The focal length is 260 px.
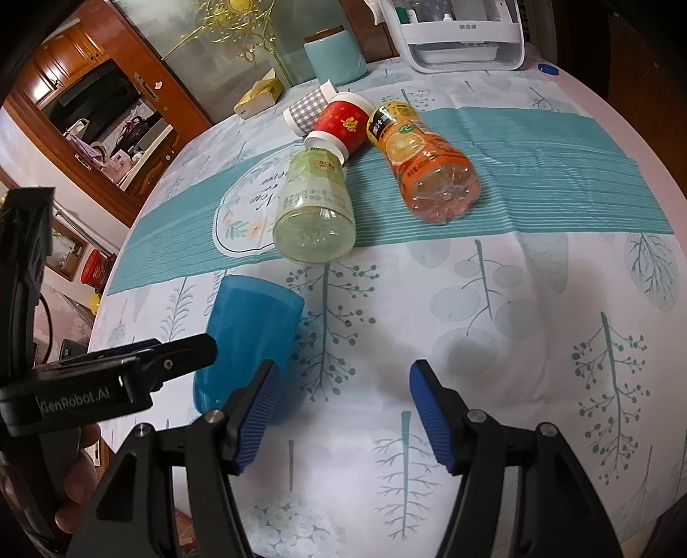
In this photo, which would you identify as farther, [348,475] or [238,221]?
[238,221]

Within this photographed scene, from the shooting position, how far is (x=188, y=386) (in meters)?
0.227

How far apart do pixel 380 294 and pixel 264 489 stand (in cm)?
18.3

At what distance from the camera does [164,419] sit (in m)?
0.221

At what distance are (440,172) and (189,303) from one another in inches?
11.56

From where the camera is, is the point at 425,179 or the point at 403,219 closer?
the point at 425,179

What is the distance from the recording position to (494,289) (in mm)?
167

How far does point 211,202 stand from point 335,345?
32.7 centimetres

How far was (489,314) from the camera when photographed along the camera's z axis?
16.2 cm

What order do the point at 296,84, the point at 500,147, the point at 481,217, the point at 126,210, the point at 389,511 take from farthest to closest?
the point at 126,210
the point at 296,84
the point at 500,147
the point at 481,217
the point at 389,511

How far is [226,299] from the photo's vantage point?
0.554ft

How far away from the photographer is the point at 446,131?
0.253 metres

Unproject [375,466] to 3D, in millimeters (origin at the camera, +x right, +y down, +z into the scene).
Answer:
(20, 112, 145)

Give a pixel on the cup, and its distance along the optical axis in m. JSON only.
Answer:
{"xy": [249, 338], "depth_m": 0.162}

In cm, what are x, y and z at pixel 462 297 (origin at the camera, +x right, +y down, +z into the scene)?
(8.4, 0.1, 17.5)

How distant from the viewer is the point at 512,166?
203 mm

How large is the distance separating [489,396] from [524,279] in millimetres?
88

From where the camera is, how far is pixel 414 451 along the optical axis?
0.466ft
